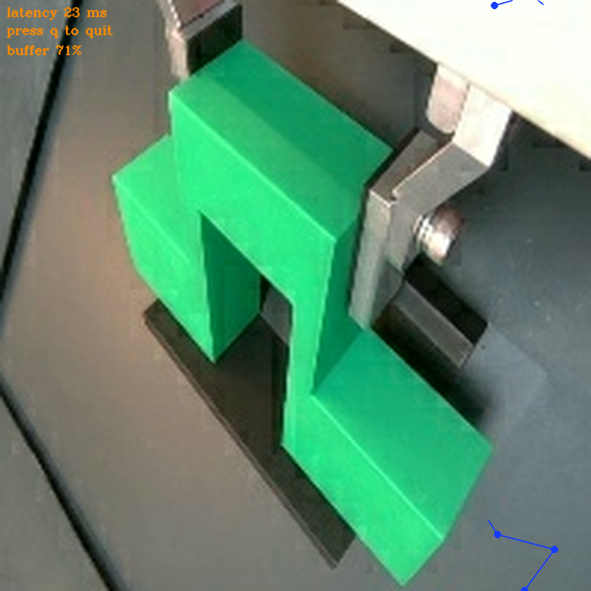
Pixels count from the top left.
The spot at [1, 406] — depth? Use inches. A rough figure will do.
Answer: 13 inches
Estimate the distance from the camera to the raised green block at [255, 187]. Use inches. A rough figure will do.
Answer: 5 inches
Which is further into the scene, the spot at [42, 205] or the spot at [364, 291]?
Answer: The spot at [42, 205]
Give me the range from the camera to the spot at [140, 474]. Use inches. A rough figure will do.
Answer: 11 inches
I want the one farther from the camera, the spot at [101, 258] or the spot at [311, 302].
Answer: The spot at [101, 258]
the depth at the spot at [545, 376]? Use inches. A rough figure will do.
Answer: 7 inches
